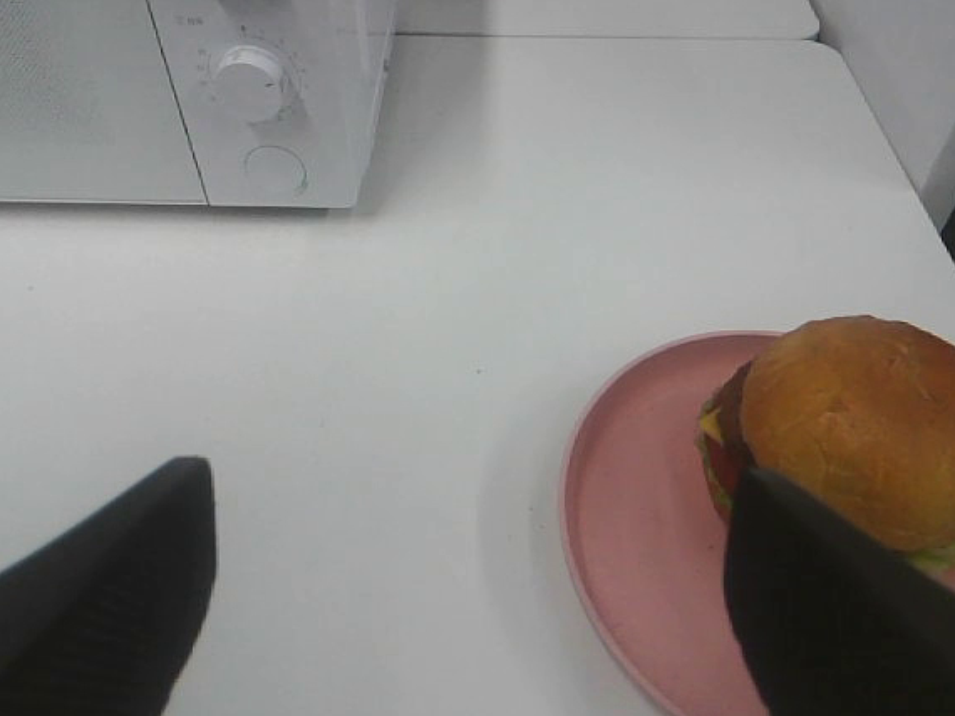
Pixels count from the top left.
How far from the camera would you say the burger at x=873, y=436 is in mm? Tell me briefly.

Approximately 302 mm.

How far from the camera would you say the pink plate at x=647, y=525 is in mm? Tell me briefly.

Approximately 366 mm.

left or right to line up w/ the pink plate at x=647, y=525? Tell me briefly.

Right for the pink plate at x=647, y=525.

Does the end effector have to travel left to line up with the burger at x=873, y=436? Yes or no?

No.

